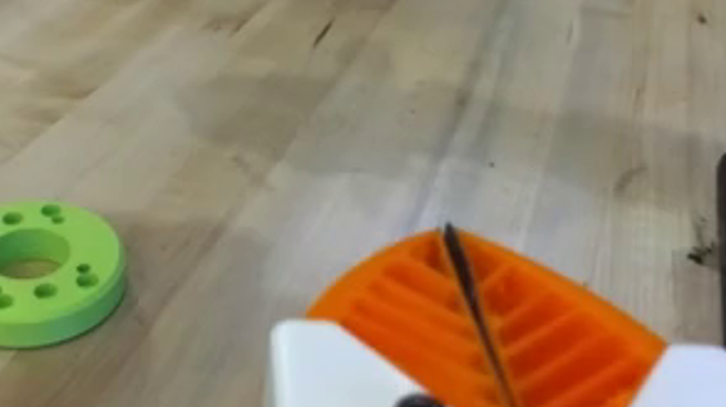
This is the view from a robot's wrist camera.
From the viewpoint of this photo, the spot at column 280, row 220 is 47.9 cm away.
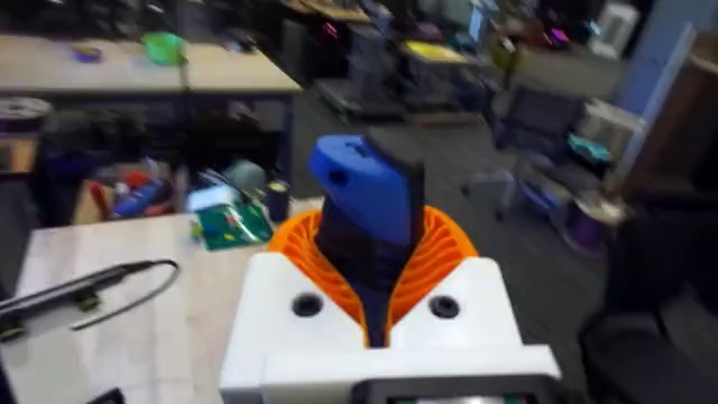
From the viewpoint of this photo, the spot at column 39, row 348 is 66.9 cm away.
